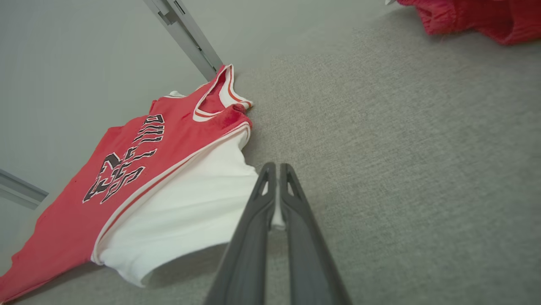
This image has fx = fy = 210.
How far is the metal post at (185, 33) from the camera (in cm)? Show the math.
Real size ≈ 8.1 cm
Edges: (175, 41), (197, 24)
Size in pixels = √((197 - 175)² + (41 - 24)²) = 28 px
Distance from the camera = focal length · real size / size in pixels = 210 · 8.1 / 28 = 60.8 cm
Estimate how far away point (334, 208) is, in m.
0.124
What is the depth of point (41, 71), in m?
0.607
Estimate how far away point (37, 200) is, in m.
0.902
